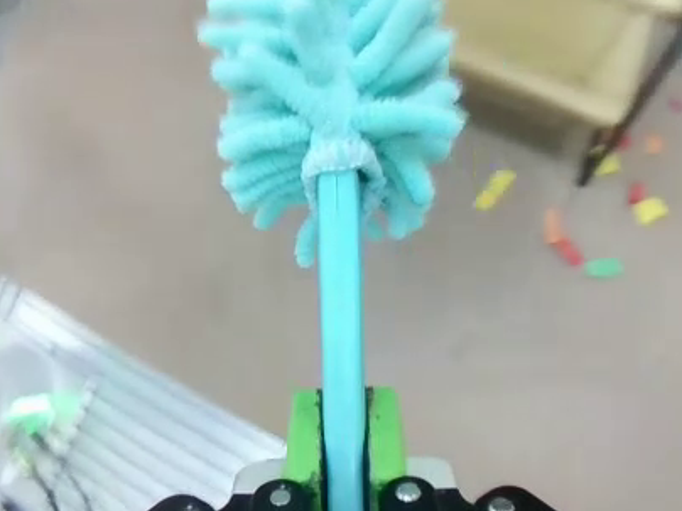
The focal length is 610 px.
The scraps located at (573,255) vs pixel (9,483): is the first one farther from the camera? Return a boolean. false
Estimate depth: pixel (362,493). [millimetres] approx. 125 millimetres
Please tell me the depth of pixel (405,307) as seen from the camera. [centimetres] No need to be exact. approx. 64 centimetres
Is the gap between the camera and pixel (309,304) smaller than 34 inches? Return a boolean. true
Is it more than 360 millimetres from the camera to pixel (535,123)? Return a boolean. true
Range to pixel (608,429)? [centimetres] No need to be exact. approx. 59 centimetres
